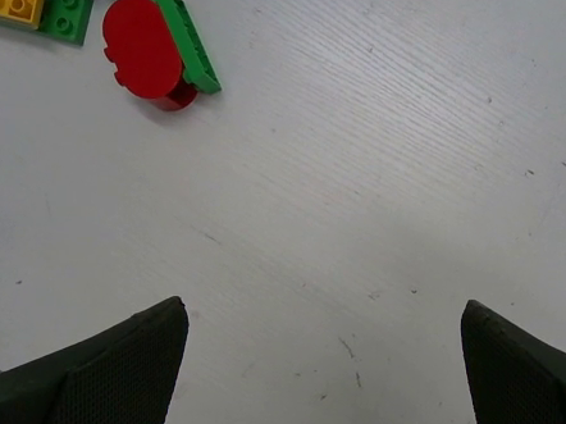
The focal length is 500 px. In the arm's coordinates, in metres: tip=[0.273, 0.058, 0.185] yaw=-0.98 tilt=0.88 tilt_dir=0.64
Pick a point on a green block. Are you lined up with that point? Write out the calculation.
Green block: pixel (199, 73)
Going straight down, the gripper lands at: (350, 277)
Gap right in the picture ≈ -0.090 m
Gap up in the picture ≈ 0.121 m
Picture right, in the arm's axes = (cos(yaw), sin(yaw)) = (cos(-0.98), sin(-0.98)) = (0.557, -0.830)
Picture up, in the arm's axes = (-sin(yaw), cos(yaw)) = (0.830, 0.557)
Move = gap right × picture right + gap up × picture up = -0.090 × (0.557, -0.830) + 0.121 × (0.830, 0.557) = (0.050, 0.142) m
Target = tip + move = (0.273, 0.058) + (0.050, 0.142) = (0.323, 0.200) m
Length of the move = √(0.050² + 0.142²) = 0.151 m
Lined up (within 0.02 m)? 0.151 ≥ 0.02, so no
